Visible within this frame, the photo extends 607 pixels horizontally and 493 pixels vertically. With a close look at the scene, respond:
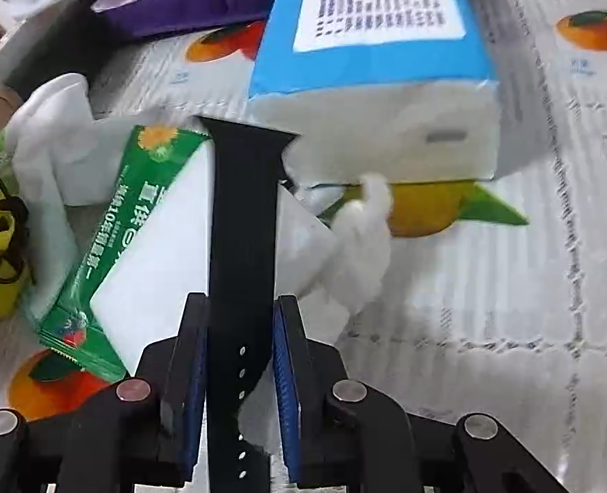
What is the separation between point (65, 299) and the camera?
176mm

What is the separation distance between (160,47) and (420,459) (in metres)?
0.32

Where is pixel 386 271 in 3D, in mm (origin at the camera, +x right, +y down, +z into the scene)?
(30, 9, 157)

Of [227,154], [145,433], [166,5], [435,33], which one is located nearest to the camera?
[145,433]

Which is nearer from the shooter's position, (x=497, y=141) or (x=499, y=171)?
(x=497, y=141)

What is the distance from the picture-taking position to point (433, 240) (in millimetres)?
159

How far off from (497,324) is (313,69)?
10.8 centimetres

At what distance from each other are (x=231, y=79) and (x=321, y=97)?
128 millimetres

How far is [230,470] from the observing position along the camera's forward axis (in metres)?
0.11

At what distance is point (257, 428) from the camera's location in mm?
111

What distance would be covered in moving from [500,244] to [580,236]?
0.03m

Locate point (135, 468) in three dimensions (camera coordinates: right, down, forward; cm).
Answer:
(-2.8, 4.1, 6.6)

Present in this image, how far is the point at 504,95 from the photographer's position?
185 millimetres

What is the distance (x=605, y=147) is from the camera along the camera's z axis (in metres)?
0.15

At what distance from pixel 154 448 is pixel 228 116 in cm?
19.4

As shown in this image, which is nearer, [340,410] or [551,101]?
[340,410]

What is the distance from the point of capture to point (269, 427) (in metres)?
0.11

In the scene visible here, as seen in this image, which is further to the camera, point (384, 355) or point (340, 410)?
point (384, 355)

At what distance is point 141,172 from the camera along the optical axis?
180 mm

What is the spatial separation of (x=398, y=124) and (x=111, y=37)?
278 mm

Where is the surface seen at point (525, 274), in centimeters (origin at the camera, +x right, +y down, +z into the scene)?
(8.0, 1.2, 14.1)

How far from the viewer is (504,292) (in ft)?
0.46

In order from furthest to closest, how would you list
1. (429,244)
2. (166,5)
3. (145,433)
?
(166,5)
(429,244)
(145,433)
